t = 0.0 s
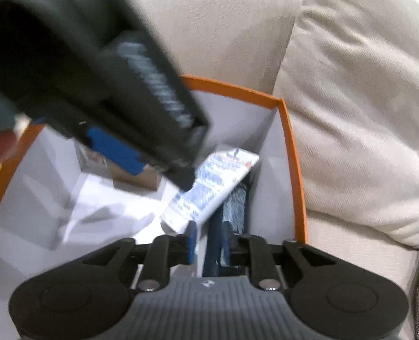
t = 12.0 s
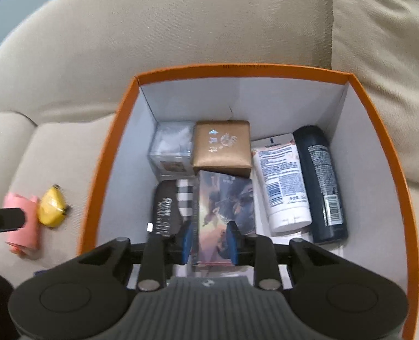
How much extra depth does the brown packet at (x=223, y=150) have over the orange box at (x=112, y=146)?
0.064 metres
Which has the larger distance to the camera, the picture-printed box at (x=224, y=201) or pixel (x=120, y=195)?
The picture-printed box at (x=224, y=201)
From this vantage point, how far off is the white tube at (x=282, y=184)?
0.209 metres
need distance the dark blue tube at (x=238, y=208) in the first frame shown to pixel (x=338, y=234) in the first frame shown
0.163 metres
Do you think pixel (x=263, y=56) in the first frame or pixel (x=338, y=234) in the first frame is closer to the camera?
Pixel (x=338, y=234) in the first frame
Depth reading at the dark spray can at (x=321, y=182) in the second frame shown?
0.198 metres
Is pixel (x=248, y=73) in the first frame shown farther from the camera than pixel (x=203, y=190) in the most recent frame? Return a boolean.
True
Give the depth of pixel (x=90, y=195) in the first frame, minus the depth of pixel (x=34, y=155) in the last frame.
-0.118 metres
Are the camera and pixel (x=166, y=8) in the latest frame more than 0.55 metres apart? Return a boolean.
False
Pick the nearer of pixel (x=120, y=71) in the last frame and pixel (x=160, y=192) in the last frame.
Pixel (x=160, y=192) in the last frame
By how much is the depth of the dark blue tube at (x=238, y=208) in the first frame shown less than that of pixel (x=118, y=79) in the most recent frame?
0.110 metres
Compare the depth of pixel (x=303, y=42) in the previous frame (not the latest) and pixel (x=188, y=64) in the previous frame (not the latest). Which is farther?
Pixel (x=188, y=64) in the previous frame (not the latest)
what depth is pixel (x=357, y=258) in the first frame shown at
0.216 metres
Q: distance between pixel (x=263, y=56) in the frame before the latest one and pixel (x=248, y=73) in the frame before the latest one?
0.039 metres
